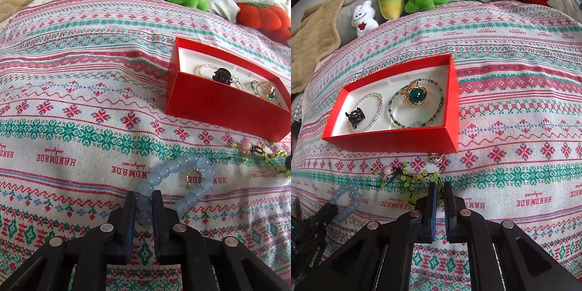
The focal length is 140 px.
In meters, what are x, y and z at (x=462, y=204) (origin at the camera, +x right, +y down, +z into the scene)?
(0.018, 0.041, 0.089)

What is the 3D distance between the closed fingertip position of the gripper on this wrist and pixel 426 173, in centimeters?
2.6

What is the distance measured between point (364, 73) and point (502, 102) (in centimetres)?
27.4

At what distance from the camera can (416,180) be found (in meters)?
0.14

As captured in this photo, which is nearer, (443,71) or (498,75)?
(443,71)

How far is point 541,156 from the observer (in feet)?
0.35

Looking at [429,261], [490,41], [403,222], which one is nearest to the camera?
[403,222]

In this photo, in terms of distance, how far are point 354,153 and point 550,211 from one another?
0.892ft

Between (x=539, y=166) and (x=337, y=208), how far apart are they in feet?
0.91

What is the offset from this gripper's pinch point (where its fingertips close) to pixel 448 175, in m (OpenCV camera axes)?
(0.007, -0.011, 0.007)

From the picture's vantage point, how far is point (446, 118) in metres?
0.10

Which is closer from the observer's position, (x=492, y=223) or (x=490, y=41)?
(x=492, y=223)

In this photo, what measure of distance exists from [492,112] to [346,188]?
22.7 centimetres

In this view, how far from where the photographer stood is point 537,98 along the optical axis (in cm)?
12.8

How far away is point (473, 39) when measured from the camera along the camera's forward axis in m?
0.20

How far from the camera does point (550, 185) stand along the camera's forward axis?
96 mm

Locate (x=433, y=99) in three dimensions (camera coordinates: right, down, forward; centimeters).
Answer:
(-0.3, -4.6, 13.3)

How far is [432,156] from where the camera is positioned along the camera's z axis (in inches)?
5.93

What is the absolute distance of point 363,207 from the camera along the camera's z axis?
14.9 cm

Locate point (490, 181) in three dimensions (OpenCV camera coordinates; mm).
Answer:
(48, 32, 113)

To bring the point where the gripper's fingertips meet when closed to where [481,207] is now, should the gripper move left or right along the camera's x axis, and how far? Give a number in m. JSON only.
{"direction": "right", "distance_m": 0.035}

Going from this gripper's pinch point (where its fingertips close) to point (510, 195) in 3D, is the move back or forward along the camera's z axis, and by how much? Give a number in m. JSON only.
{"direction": "back", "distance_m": 0.022}

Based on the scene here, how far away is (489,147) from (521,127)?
0.04 metres

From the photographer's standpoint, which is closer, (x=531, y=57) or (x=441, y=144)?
(x=441, y=144)

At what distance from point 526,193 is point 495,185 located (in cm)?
3.4

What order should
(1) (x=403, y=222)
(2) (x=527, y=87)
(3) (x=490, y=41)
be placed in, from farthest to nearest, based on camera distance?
(3) (x=490, y=41) → (2) (x=527, y=87) → (1) (x=403, y=222)

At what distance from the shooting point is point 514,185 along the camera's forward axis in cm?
10.8
